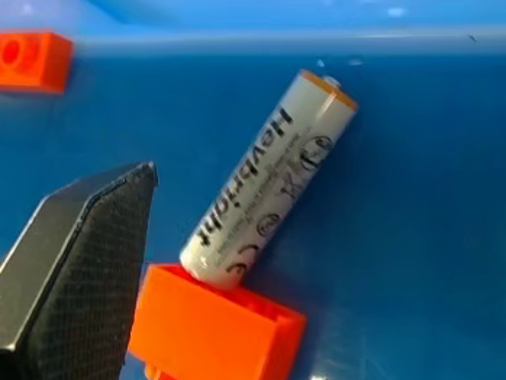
- Give me a length estimate for the battery. (in meters) Roughly is fine.
- 0.05m
- From this vantage point, how far off is the small orange brick, in meters? Roughly is fine.
- 0.12m
- What's the depth to the battery, in meters? Roughly is fine.
- 0.13m
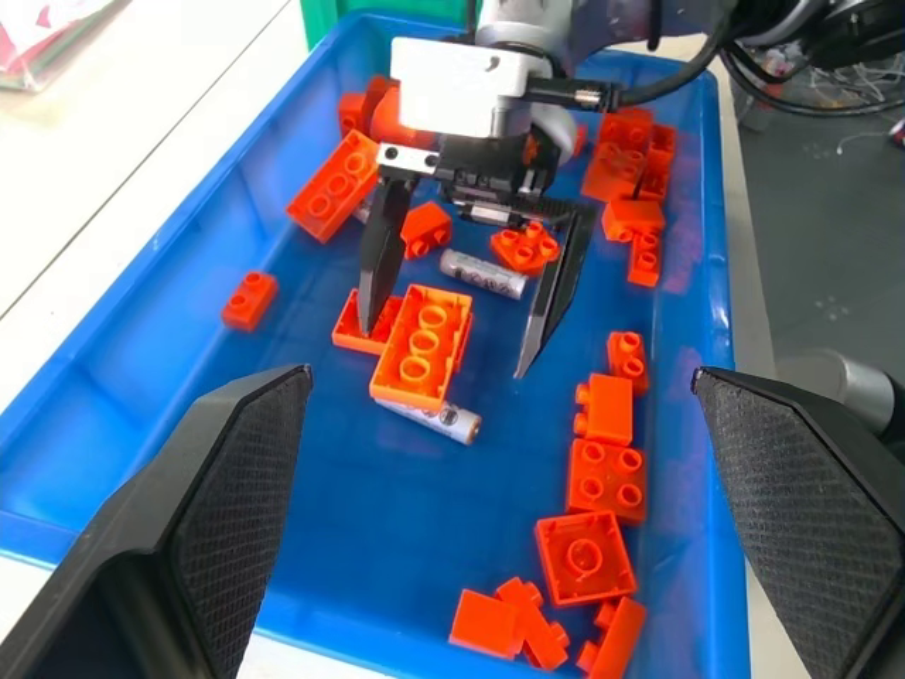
- From this vantage point, how far off is the large orange brick, in meters? Roughly is fine.
- 0.24m
- What's the depth to the battery, in meters? Roughly is fine.
- 0.23m
